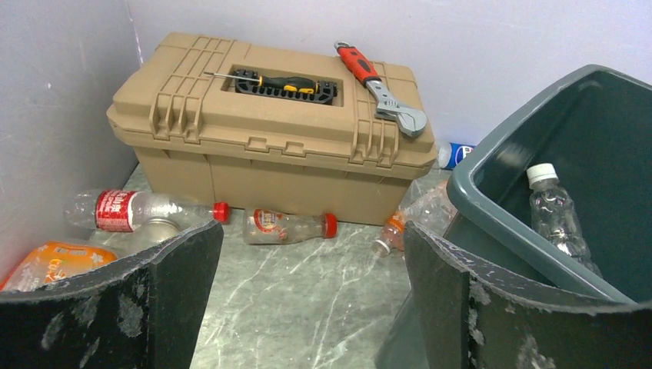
To back off from the small red-capped bottle seen at (272, 227), should the gripper head right or left in the camera's view? right
For the small red-capped bottle seen at (272, 227) to switch to the other side of the gripper, must it move right or left in the camera's view? right
